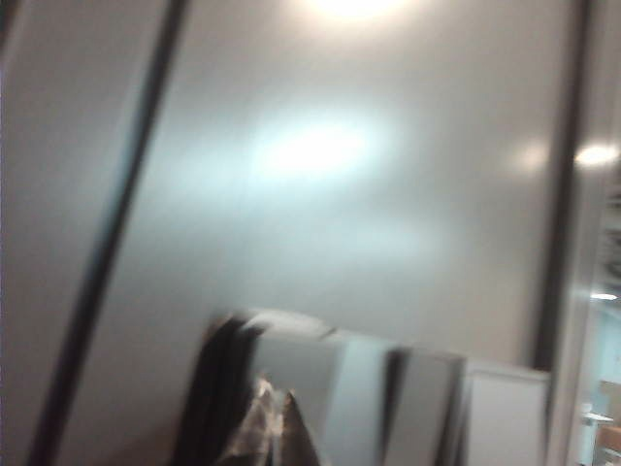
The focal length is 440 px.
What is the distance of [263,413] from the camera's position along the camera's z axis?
0.283 ft

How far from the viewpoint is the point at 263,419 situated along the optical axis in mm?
85
